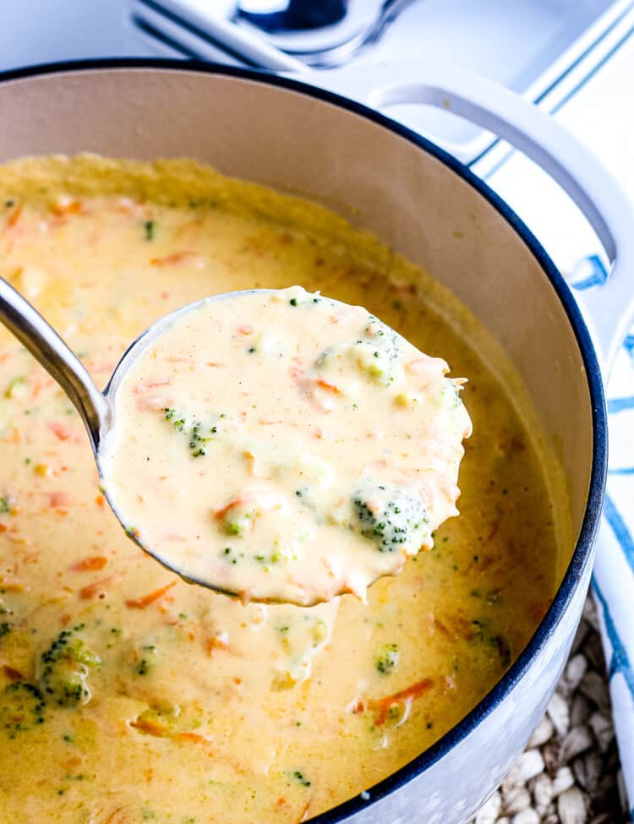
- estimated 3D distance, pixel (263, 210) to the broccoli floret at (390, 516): 0.214 meters
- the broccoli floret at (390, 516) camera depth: 0.423 meters
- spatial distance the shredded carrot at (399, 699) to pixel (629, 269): 0.143 meters
